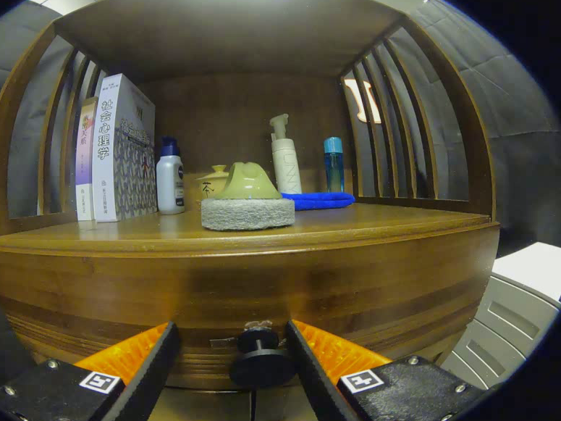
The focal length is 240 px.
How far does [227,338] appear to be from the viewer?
0.435ft

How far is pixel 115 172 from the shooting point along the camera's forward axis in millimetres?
243

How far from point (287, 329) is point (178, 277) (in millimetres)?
80

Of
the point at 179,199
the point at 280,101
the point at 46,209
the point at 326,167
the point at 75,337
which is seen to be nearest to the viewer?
the point at 75,337

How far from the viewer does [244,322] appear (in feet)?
0.443

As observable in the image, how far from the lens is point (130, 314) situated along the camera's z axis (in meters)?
0.119

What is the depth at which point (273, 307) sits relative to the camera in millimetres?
139

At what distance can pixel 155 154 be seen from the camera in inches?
17.01

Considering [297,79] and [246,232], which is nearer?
[246,232]

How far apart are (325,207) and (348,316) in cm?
21.1

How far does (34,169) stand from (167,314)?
0.923ft

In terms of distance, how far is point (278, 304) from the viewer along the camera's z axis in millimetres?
139

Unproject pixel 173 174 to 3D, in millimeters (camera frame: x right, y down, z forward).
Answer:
(-156, -64, 323)

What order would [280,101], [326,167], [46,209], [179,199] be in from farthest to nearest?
1. [280,101]
2. [326,167]
3. [179,199]
4. [46,209]

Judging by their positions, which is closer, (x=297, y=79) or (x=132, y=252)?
(x=132, y=252)

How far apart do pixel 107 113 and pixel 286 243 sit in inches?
11.74

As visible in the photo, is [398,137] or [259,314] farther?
[398,137]

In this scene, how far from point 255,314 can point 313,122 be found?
0.488 m

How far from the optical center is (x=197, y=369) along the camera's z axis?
0.128 meters

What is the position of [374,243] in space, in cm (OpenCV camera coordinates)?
(6.5, 2.4, 15.2)

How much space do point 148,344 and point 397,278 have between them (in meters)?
0.175

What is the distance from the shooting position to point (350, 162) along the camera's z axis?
20.68 inches

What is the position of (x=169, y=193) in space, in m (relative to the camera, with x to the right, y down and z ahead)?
(-0.161, -0.030, 0.321)
